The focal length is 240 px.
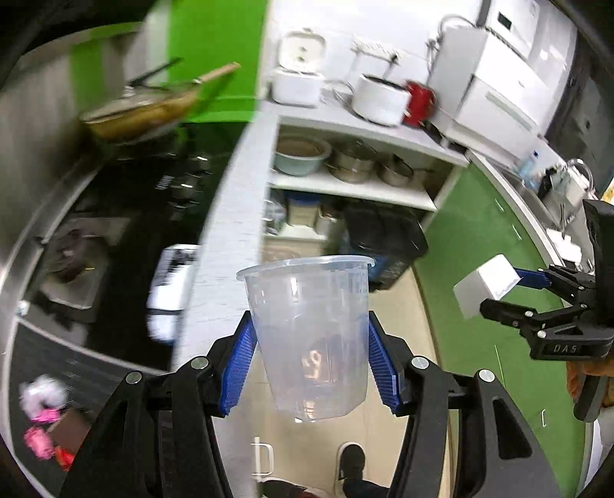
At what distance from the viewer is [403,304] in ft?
4.132

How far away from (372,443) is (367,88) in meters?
1.490

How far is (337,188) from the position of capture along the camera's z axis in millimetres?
1098

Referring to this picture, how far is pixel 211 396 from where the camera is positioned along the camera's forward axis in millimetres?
64

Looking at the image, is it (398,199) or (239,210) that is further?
(398,199)

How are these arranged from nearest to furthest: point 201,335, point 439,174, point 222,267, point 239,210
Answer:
1. point 201,335
2. point 222,267
3. point 239,210
4. point 439,174

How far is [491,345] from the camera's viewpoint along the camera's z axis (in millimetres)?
711

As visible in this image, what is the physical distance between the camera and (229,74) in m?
0.598

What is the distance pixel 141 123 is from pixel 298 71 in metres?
0.765

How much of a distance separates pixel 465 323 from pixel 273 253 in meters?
1.078

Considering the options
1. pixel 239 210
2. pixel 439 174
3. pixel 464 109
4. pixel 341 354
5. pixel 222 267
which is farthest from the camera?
pixel 439 174

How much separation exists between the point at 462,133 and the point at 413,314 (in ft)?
3.228

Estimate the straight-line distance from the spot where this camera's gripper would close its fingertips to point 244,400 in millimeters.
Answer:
167

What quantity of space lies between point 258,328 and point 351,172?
44.34 inches

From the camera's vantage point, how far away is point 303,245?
4.565 ft

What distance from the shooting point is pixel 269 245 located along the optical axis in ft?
4.441

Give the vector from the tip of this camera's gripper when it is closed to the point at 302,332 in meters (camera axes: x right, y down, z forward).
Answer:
(-0.002, -0.007, -0.043)

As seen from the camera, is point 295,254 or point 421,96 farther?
point 295,254

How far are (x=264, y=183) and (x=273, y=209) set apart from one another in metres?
0.737

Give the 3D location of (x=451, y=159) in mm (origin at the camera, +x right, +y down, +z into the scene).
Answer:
(646, -457, 869)

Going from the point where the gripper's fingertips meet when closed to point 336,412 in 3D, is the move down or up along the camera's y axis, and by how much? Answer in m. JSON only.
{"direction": "down", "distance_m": 0.034}

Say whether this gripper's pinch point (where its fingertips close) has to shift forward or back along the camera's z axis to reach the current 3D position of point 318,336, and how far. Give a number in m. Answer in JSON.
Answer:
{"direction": "back", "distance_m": 0.042}

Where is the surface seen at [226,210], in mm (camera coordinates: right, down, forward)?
(-145, -88, 393)

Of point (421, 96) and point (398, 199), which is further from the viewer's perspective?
point (398, 199)

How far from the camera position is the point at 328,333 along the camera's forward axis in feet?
0.293

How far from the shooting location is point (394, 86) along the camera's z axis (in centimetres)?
75.4

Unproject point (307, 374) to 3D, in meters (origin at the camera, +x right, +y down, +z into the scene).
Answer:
(-0.001, 0.047, 0.089)
